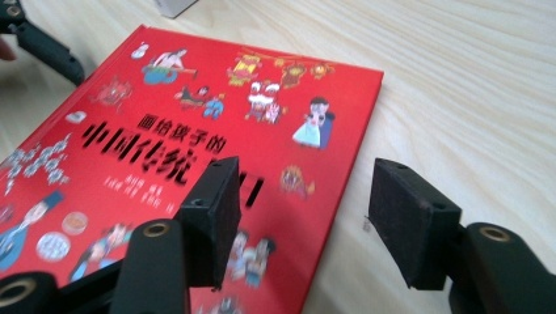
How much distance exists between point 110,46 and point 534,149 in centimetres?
27.3

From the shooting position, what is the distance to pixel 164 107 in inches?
6.50

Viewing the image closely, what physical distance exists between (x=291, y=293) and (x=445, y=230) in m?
0.06

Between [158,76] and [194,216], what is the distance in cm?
14.3

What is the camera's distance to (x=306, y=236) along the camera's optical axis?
0.359ft

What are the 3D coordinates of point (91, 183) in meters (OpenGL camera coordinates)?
(-0.094, -0.014, -0.142)

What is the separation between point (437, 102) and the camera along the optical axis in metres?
0.15

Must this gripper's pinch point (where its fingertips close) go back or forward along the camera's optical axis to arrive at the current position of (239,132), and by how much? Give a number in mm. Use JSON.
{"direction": "forward", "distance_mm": 31}

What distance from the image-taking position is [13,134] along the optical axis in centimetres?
18.0

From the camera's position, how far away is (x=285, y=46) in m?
0.19

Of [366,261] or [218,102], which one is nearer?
[366,261]

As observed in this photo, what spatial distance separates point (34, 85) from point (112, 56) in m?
0.06

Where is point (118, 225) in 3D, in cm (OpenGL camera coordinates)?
(-7.1, -3.1, -12.7)

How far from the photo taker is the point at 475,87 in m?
0.15

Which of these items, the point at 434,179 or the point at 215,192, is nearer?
the point at 215,192

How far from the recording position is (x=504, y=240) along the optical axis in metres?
0.06

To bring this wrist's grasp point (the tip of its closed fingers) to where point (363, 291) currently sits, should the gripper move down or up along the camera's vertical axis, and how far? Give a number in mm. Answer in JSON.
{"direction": "down", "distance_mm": 46}

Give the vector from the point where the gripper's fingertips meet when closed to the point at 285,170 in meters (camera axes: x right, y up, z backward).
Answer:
(-0.006, 0.001, -0.011)

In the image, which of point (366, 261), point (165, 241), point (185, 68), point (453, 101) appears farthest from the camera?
point (185, 68)

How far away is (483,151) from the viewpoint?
0.445ft

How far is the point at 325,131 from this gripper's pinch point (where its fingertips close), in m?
0.03

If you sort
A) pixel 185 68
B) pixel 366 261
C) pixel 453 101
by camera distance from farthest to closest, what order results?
pixel 185 68
pixel 453 101
pixel 366 261

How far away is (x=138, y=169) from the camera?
14.4 cm

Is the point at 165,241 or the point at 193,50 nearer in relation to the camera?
the point at 165,241

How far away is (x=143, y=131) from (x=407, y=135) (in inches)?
5.54

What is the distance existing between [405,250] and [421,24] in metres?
0.17

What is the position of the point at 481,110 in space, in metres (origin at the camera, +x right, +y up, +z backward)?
(0.106, 0.024, -0.147)
